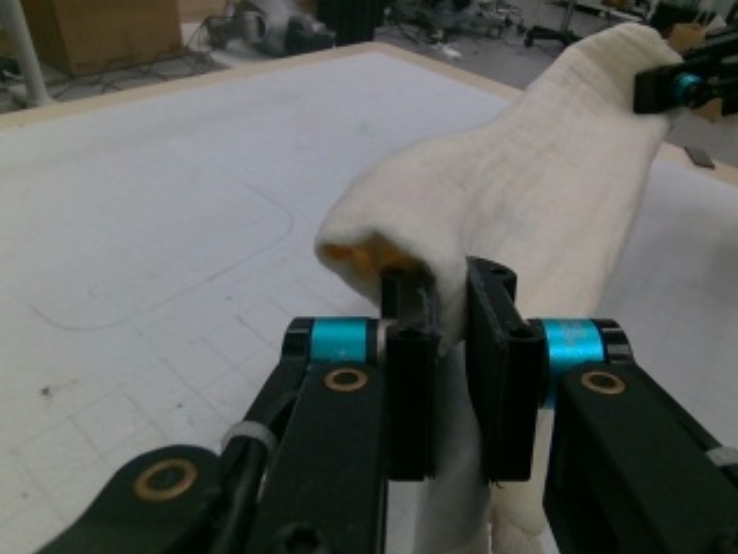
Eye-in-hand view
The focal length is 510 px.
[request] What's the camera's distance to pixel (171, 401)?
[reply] approximately 20.7 cm
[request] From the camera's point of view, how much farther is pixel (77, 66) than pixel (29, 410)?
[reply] approximately 186.2 cm
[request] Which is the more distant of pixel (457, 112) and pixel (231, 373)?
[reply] pixel (457, 112)
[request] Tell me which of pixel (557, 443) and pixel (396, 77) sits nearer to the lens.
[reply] pixel (557, 443)
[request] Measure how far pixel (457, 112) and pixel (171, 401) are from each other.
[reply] approximately 39.2 cm
